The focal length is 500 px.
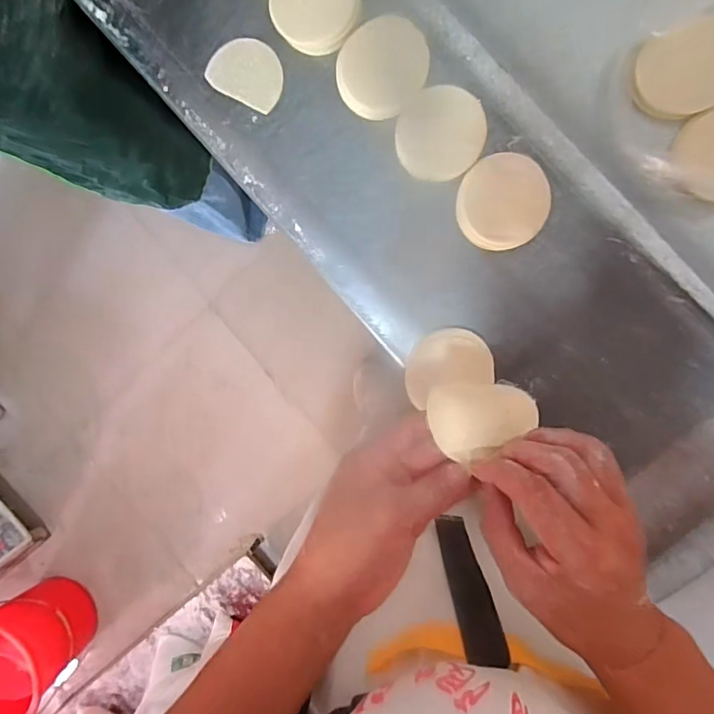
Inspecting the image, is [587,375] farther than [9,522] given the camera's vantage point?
No

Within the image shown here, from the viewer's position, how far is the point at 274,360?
57.74 inches

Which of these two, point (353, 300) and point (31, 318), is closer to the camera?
point (353, 300)

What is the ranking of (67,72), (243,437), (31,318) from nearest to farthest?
(67,72)
(243,437)
(31,318)

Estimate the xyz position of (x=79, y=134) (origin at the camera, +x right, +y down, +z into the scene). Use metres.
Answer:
(-0.386, -0.309, 0.691)

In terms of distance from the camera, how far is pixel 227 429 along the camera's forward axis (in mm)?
1491

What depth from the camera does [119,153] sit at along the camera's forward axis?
2.452 ft

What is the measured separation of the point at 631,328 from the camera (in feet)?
1.649

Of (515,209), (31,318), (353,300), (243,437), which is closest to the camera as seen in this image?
(515,209)

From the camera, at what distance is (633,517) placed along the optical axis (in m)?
0.308

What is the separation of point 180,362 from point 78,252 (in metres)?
0.540

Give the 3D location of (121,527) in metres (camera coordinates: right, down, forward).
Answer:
(-0.732, 0.529, 1.542)

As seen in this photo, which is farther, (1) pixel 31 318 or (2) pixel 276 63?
(1) pixel 31 318

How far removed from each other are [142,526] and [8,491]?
1.632 feet

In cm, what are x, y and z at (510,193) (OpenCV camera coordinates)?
(15.0, -15.9, 48.5)

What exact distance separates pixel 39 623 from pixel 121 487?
0.407 metres

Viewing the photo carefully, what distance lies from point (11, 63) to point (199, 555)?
135.6cm

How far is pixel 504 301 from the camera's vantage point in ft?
1.681

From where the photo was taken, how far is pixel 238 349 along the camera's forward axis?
146.5cm

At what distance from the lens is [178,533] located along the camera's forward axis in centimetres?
152.0

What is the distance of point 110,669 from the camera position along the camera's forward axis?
58.97 inches

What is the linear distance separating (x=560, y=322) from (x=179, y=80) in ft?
1.590

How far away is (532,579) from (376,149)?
411mm
